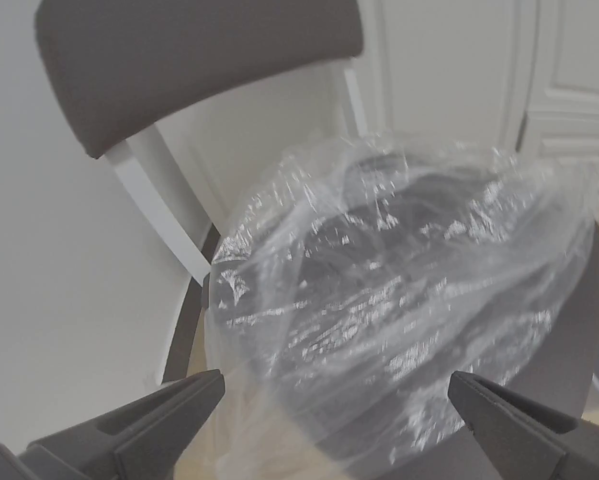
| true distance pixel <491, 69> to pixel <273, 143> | 47.2 centimetres |
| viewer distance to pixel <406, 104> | 42.5 centimetres |
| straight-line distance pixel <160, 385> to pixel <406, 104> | 89.6 centimetres |
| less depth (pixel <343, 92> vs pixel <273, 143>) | pixel <343, 92> |
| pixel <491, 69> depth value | 34.4 centimetres |
